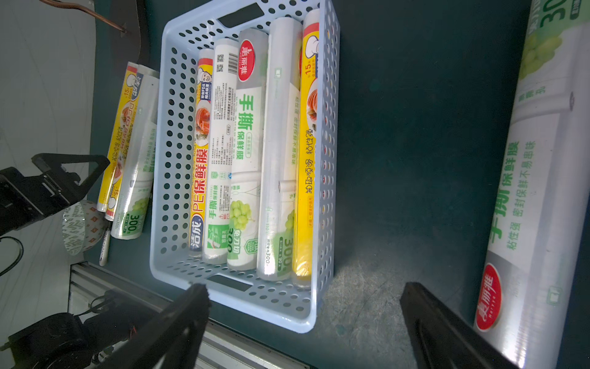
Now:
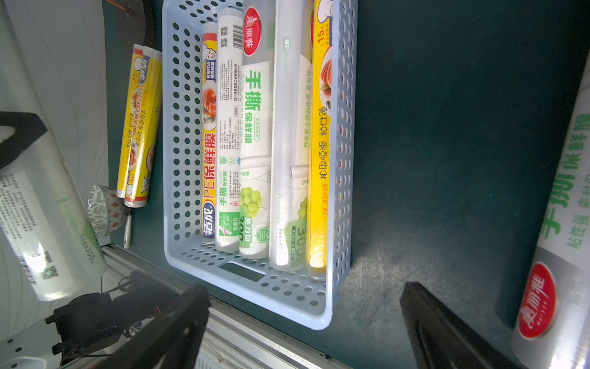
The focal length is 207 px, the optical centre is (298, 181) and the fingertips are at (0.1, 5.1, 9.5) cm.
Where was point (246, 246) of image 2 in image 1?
[234, 257]
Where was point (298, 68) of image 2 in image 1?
[287, 94]
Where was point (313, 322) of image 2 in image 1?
[299, 326]
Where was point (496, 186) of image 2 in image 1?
[454, 200]
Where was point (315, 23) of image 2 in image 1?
[303, 58]
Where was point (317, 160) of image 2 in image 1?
[304, 176]
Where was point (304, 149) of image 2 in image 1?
[291, 166]
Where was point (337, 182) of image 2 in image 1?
[321, 195]
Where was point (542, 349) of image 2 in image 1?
[494, 338]
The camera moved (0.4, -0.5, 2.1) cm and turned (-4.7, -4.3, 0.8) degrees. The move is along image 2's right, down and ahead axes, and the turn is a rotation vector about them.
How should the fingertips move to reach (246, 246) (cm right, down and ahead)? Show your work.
Same point in image 1: (234, 257)
Lens distortion: small
With the camera's turn undone = (234, 257) rotated by (4.7, 4.3, -0.8) degrees = (253, 238)
Shift in y = 238 - 246 = -8 px, too small to triangulate
Estimated depth: about 25.9 cm
Right of the camera: about -6.5 cm
Down from the camera: about 7.6 cm
From the fingertips = (right, down, depth) - fingertips = (-6.5, 7.6, 25.9) - (0.1, 5.1, 9.5) = (-6.6, 2.5, 16.4) cm
Between the fingers? no
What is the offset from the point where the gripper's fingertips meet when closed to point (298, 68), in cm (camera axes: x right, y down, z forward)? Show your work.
Same point in image 1: (287, 94)
Lens distortion: small
With the camera's turn undone = (287, 94) rotated by (4.7, 4.3, -0.8) degrees = (301, 73)
Shift in y = 73 - 68 = 5 px, too small to triangulate
Estimated depth: about 22.0 cm
Right of the camera: about 0.0 cm
Down from the camera: about -11.2 cm
From the fingertips = (right, down, depth) - fingertips = (0.0, -11.2, 22.0) - (0.1, 5.1, 9.5) = (-0.1, -16.3, 12.5) cm
Between the fingers? no
